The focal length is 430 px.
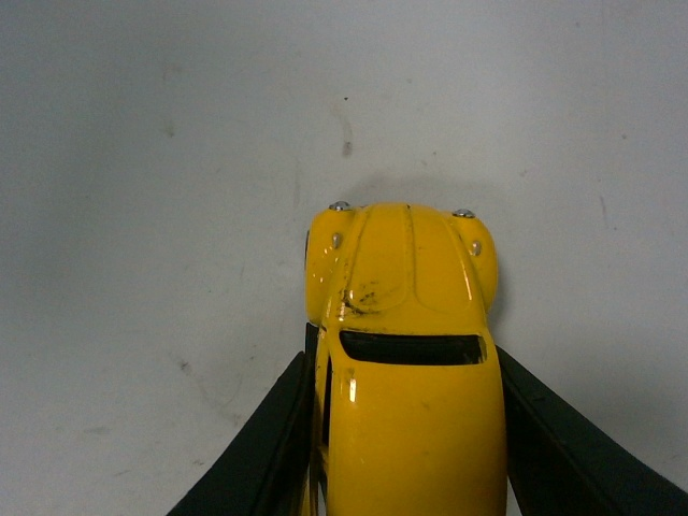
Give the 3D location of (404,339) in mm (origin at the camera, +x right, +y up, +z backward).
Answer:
(12, -16, -87)

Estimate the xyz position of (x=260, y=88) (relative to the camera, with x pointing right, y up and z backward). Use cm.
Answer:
(-2.7, 5.6, -13.6)

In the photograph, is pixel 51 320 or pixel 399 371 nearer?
pixel 399 371

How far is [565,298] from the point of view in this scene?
12.9 cm

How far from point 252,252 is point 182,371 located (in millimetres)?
38

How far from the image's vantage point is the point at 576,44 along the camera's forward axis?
0.495 ft

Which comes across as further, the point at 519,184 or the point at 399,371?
the point at 519,184

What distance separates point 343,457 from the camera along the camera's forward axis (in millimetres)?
76

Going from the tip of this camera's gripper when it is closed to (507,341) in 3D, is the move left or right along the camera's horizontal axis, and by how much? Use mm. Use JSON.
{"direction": "right", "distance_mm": 40}

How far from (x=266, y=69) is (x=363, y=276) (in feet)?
0.277

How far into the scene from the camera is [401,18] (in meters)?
0.147

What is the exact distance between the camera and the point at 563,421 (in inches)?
2.80

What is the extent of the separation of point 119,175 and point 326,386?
9.0 centimetres

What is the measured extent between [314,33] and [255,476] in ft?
0.438

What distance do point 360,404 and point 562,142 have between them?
115mm

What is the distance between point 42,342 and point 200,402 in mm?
45

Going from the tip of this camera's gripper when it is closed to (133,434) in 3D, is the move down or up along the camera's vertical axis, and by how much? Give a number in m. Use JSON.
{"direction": "down", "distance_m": 0.022}

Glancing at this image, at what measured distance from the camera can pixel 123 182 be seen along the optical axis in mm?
125

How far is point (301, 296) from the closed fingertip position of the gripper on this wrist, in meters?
0.032

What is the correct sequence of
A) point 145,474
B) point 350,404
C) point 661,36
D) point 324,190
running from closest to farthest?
1. point 350,404
2. point 145,474
3. point 324,190
4. point 661,36

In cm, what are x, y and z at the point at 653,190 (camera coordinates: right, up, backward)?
(10.2, 2.4, -14.0)

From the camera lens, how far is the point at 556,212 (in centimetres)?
13.5

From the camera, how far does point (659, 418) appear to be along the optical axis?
0.123 meters

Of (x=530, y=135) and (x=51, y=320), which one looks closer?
(x=51, y=320)

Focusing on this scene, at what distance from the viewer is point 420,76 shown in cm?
14.2

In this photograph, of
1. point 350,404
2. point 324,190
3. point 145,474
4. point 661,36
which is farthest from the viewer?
point 661,36

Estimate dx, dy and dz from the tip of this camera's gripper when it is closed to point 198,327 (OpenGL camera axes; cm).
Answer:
(-4.8, 0.5, -1.7)
